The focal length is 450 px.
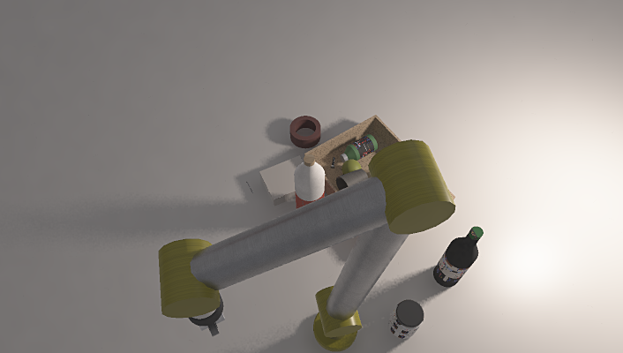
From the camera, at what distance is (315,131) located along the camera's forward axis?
5.271ft

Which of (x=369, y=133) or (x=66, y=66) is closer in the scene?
(x=369, y=133)

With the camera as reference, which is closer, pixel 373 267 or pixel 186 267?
pixel 186 267

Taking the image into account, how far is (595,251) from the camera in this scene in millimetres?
1416

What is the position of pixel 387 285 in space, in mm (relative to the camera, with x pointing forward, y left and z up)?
(1356, -227, -325)

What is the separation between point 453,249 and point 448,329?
25.5 cm

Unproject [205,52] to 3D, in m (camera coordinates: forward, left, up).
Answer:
(1.892, 0.445, 0.518)

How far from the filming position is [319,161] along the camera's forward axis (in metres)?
1.593

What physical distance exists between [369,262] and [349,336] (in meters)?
0.530

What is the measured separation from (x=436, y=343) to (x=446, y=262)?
232mm

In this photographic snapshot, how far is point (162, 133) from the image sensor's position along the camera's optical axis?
65.53 inches

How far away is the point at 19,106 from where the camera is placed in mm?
1741

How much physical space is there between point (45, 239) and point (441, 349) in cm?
126.5

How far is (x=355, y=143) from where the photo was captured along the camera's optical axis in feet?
5.122

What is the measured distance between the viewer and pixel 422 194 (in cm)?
59.8

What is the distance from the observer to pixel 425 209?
60.8 cm

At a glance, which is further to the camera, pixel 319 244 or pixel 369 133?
pixel 369 133

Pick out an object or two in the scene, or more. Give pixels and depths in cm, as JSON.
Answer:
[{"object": "cup", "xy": [350, 178], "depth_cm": 143.7}, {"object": "box", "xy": [281, 180], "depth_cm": 150.2}, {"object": "bottle", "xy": [309, 182], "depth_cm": 125.9}]
